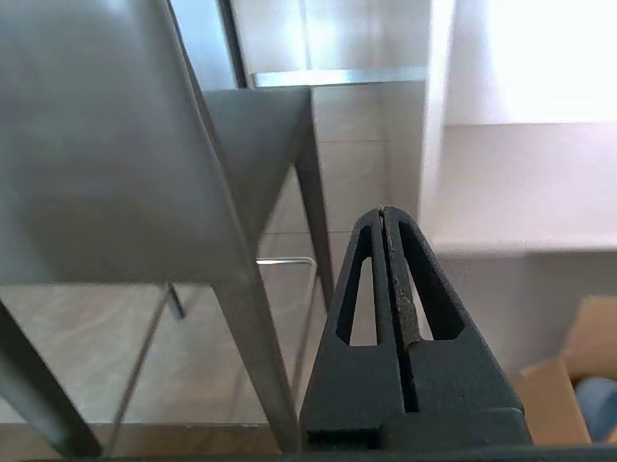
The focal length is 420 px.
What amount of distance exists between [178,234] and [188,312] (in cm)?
79.9

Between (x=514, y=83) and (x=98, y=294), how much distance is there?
115.8 cm

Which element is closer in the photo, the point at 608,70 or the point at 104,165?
the point at 104,165

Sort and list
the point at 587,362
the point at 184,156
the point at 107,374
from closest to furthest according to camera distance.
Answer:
1. the point at 184,156
2. the point at 587,362
3. the point at 107,374

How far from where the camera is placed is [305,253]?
1228mm

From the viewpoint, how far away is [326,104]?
2029 mm

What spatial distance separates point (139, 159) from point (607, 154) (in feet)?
2.202

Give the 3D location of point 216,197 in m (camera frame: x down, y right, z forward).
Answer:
(-0.026, -0.072, 0.337)

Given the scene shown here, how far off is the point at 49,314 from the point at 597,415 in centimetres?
127.0

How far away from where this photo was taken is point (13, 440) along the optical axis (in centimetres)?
89.5

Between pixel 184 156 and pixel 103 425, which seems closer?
pixel 184 156

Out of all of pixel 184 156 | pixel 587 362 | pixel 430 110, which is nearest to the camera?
pixel 184 156

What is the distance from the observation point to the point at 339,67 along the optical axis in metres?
2.149

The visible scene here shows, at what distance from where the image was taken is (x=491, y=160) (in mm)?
631

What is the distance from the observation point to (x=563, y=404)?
0.563 metres

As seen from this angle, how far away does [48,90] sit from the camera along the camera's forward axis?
28.7 centimetres

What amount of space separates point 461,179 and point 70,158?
0.495 meters

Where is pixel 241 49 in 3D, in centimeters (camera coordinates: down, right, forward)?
(-93.5, -33.5, 215.3)

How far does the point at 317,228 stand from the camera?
0.852 metres

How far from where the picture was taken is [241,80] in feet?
7.184

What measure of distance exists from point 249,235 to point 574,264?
831 millimetres

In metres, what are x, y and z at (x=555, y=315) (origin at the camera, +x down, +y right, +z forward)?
(0.173, 0.505, 0.786)

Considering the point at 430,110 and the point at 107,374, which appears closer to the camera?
the point at 430,110
